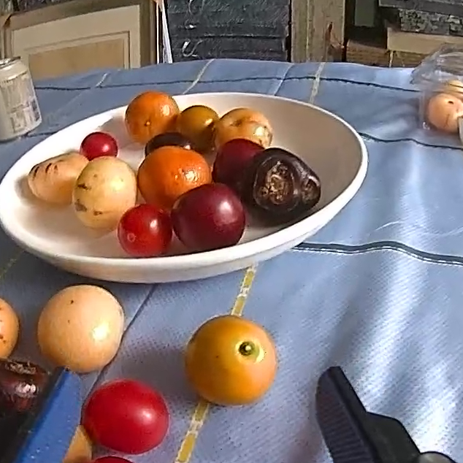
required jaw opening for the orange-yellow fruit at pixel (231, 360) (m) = 0.04
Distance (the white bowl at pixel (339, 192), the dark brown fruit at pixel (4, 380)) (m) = 0.20
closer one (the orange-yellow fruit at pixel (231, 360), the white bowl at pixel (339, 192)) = orange-yellow fruit
